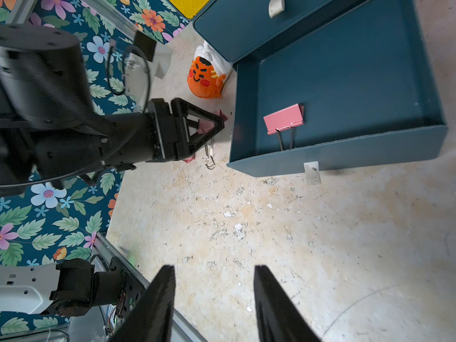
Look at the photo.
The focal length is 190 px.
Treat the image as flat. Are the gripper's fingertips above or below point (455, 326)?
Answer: above
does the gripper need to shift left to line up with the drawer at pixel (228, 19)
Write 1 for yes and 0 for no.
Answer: 0
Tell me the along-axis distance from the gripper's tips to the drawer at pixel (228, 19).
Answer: 195 millimeters
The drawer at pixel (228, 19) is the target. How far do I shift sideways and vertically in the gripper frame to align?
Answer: 17 millimeters to the right, 129 millimeters up
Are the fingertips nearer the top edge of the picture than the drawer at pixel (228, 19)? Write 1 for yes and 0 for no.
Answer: 0
